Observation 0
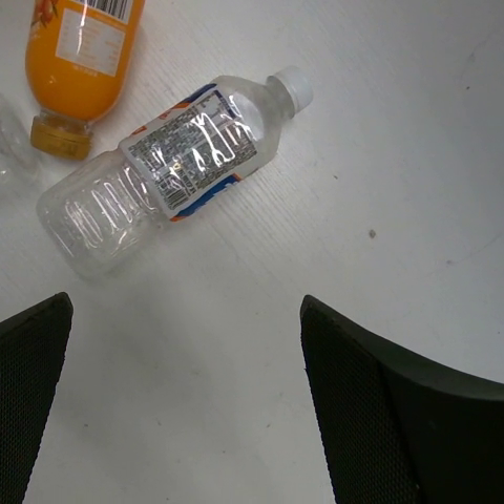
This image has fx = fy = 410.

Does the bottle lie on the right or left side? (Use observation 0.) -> Left
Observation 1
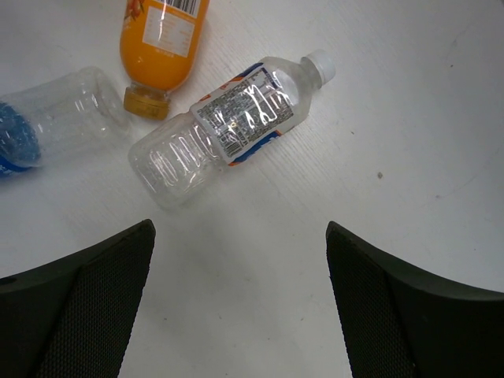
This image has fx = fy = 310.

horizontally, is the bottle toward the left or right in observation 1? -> Left
